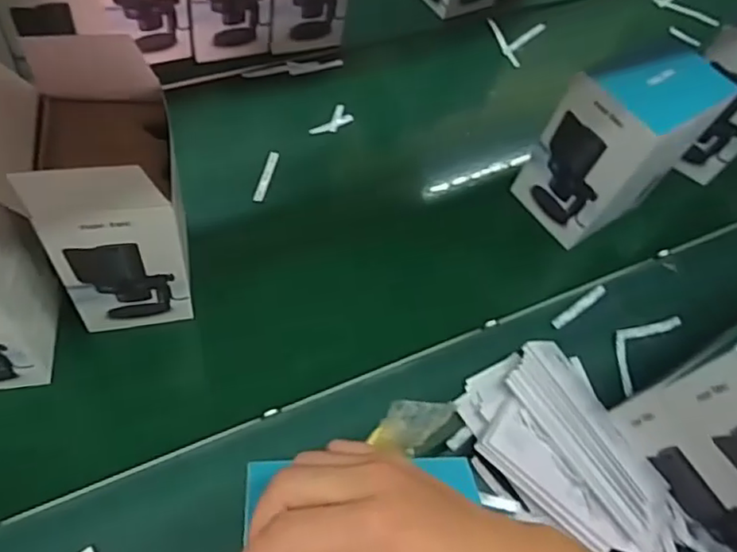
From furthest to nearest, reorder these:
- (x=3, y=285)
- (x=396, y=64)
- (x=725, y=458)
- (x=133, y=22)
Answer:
(x=396, y=64) > (x=133, y=22) > (x=725, y=458) > (x=3, y=285)

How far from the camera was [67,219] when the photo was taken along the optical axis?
48.7 centimetres

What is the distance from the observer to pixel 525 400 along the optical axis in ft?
2.218

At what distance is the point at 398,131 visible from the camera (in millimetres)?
1288

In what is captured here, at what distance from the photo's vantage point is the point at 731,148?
0.861 metres

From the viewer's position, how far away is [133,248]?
0.552 meters

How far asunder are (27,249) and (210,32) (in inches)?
17.78

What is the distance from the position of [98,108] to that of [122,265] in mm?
153

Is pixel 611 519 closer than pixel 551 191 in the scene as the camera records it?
Yes

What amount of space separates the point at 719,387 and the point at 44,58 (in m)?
0.662

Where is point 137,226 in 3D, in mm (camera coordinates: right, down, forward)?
(-204, -45, 517)

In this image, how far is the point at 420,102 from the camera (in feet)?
4.010

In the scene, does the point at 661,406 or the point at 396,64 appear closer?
the point at 661,406

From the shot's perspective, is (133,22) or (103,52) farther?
(133,22)

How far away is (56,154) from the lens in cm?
51.6

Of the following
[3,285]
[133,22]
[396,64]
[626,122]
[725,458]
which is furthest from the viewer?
[396,64]

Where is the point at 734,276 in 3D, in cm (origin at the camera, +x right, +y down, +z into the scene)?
(48.7, -0.7, 84.5)

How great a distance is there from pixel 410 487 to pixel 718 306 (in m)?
0.663

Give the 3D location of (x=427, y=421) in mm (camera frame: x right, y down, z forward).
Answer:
(32, 79, 357)

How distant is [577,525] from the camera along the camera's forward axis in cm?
63.5

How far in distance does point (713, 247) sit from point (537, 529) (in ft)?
2.299

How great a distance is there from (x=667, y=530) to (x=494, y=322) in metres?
0.270

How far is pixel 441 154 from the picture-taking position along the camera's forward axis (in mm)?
1240
